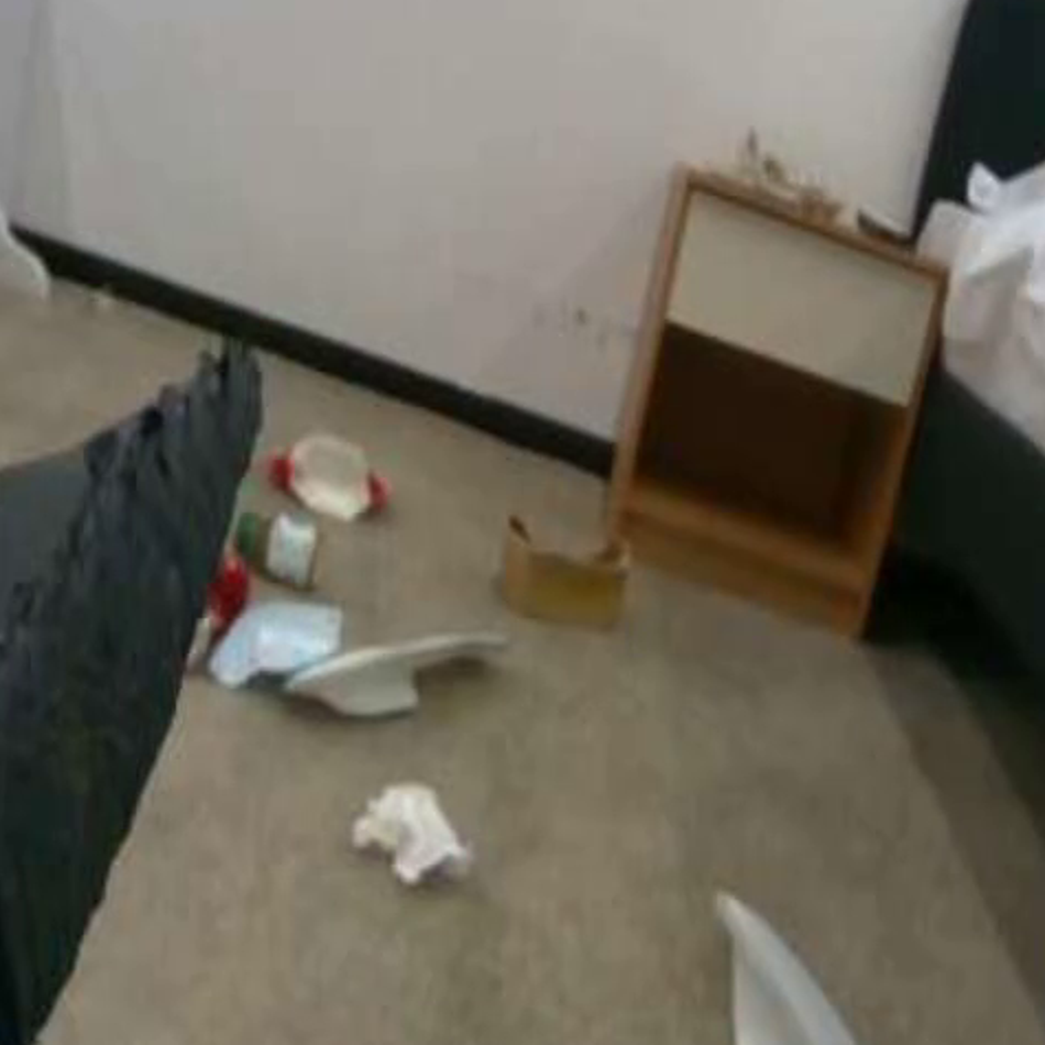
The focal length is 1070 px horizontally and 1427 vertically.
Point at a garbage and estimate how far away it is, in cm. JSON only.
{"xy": [403, 821], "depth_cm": 86.6}
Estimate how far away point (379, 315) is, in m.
1.866
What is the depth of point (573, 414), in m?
1.886
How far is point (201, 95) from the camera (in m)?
1.823
